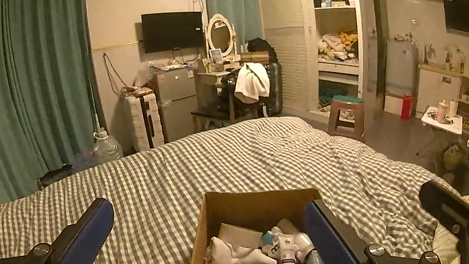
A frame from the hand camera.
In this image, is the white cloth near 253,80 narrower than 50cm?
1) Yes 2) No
1)

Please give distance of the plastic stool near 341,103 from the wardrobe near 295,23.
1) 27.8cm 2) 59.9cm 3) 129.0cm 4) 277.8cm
3)

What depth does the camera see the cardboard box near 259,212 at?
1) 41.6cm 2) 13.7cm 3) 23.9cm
1)

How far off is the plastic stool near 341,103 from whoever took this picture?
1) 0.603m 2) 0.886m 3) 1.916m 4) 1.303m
3)

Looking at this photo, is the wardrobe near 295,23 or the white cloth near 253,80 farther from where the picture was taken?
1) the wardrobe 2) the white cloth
1)

